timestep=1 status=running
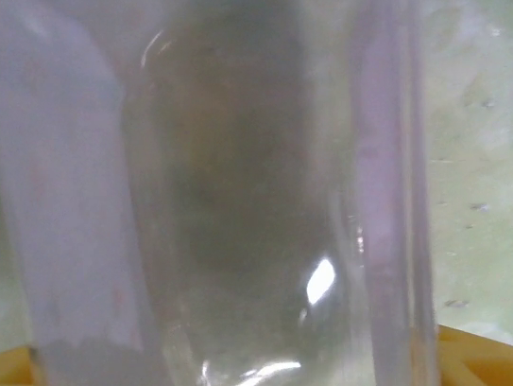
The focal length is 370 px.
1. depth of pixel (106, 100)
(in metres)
approx. 0.097 m
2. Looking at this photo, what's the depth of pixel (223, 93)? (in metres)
approx. 0.100 m
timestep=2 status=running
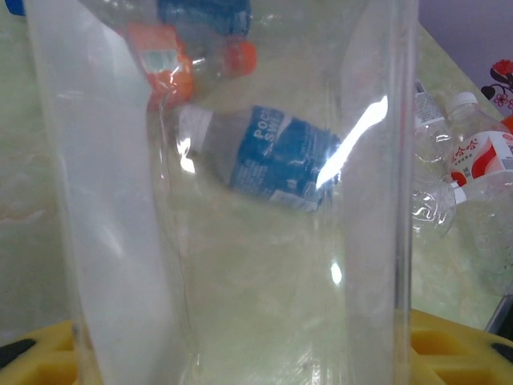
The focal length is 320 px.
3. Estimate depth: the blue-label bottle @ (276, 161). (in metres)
approx. 0.206 m
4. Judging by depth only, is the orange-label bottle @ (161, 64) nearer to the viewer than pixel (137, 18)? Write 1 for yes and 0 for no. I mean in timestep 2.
1
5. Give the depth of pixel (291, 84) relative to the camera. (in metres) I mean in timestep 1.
approx. 0.102 m
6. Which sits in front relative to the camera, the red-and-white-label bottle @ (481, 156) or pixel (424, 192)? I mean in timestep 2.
pixel (424, 192)
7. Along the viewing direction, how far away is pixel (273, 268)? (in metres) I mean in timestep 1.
approx. 0.109 m
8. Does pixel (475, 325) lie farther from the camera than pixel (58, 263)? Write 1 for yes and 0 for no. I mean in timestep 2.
1
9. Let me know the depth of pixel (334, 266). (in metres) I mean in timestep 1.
approx. 0.111 m
